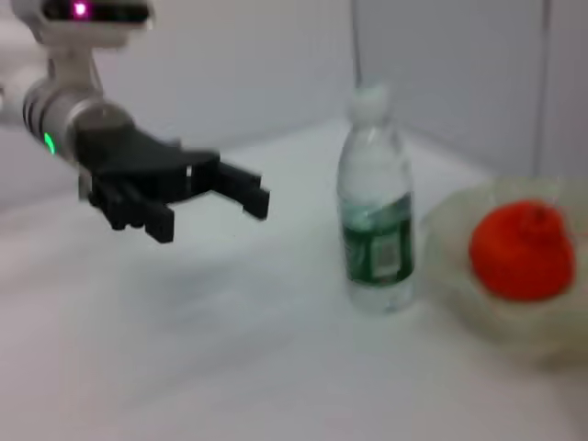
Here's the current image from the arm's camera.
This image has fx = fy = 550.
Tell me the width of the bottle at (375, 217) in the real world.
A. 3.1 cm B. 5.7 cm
B. 5.7 cm
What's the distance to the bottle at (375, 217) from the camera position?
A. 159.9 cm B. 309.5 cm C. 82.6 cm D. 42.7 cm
D. 42.7 cm
